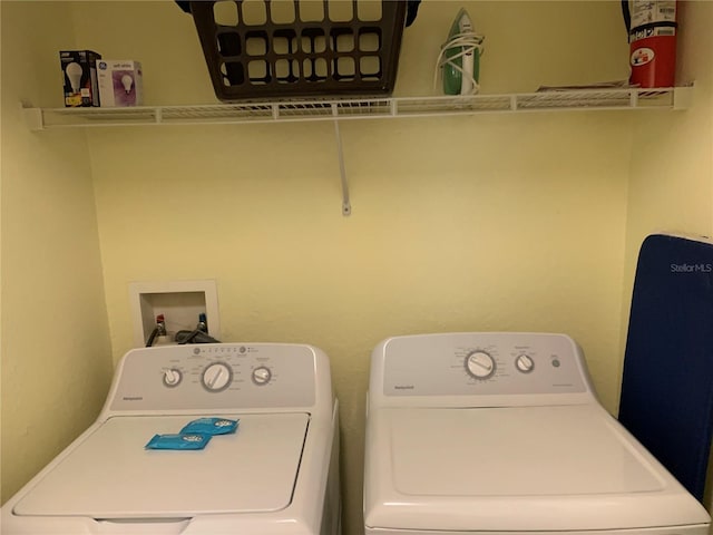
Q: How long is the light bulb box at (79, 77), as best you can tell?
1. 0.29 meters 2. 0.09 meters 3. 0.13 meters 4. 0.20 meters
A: 3
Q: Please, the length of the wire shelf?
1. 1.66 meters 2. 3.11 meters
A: 1
